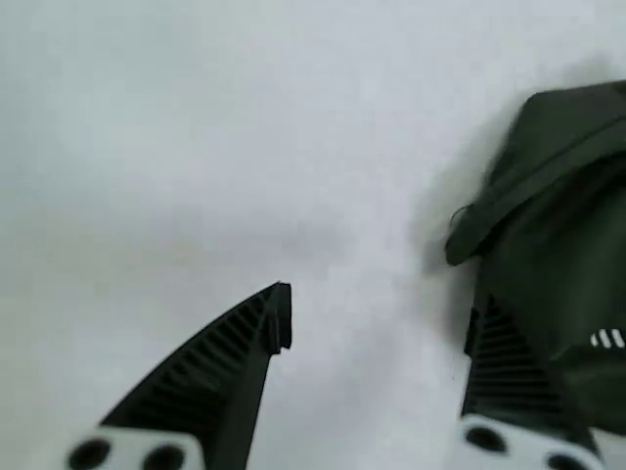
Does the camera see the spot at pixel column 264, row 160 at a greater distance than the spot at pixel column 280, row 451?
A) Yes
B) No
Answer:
B
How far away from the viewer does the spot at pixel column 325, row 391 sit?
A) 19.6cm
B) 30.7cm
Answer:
A
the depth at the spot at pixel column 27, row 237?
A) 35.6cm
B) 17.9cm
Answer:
B
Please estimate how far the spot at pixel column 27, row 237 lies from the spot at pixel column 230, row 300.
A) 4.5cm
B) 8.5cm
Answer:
B
